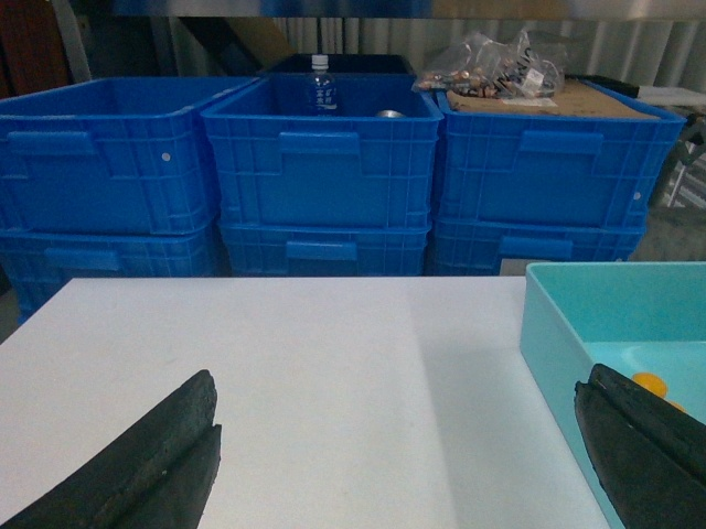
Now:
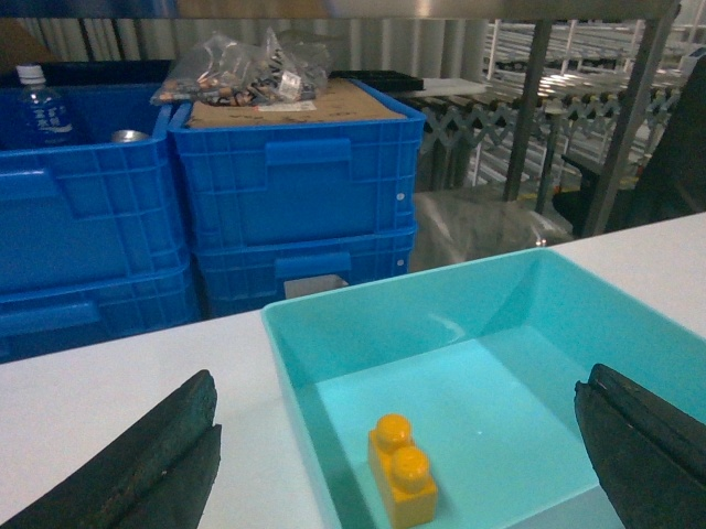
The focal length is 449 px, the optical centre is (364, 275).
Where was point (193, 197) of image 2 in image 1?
[447, 171]
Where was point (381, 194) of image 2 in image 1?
[618, 191]
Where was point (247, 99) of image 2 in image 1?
[493, 92]
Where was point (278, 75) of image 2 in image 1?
[524, 72]
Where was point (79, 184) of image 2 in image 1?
[374, 147]
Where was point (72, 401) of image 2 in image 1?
[345, 314]
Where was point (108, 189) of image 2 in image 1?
[393, 154]
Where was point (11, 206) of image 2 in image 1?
[324, 159]
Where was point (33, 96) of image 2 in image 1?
[317, 79]
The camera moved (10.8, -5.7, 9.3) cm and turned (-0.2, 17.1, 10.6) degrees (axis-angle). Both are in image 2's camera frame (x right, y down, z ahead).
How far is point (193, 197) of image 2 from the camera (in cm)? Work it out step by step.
Match in image 1: (447, 171)
Lens distortion: small
Corrected for the turn = (447, 171) rotated by (0.2, -17.1, -10.6) degrees = (292, 169)
Shift in x = 292 - 193 = 99 px
Pixels from centre = 292 - 364 = -72 px
Depth = (focal length * move right - pixels from centre * move ahead) / shift = (449 * 10.8 - (-72) * 9.3) / 99 = (4849.2 - (-669.6)) / 99 = 5518.8 / 99 = 55.7 cm
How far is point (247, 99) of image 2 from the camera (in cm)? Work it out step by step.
Match in image 1: (493, 92)
Lens distortion: small
Corrected for the turn = (493, 92) rotated by (0.2, -17.1, -10.6) degrees = (322, 88)
Shift in x = 322 - 247 = 75 px
Pixels from centre = 322 - 364 = -42 px
Depth = (focal length * move right - pixels from centre * move ahead) / shift = (449 * 10.8 - (-42) * 9.3) / 75 = (4849.2 - (-390.6)) / 75 = 5239.8 / 75 = 69.9 cm
